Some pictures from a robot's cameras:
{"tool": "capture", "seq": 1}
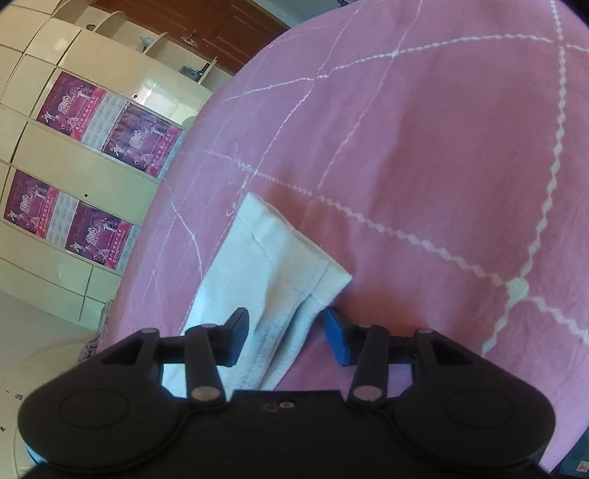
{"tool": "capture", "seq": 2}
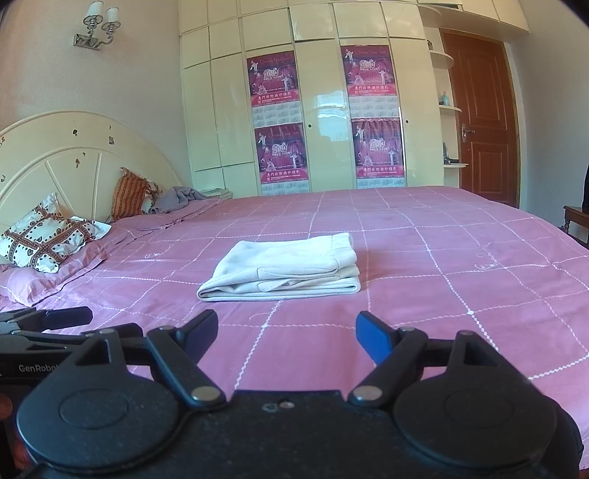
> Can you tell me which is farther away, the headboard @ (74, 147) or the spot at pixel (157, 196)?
The spot at pixel (157, 196)
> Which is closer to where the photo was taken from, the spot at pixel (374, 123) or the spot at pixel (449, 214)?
The spot at pixel (449, 214)
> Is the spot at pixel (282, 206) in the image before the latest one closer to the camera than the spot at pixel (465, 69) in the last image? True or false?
True
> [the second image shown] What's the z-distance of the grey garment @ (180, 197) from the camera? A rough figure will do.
1572 millimeters
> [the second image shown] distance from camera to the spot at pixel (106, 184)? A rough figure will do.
1266 millimeters
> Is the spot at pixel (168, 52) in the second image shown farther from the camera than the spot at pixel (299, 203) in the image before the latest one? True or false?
True
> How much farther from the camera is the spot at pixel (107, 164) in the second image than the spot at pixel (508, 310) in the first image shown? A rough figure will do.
1179 millimeters
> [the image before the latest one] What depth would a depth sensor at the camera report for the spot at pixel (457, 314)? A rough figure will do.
99 millimeters
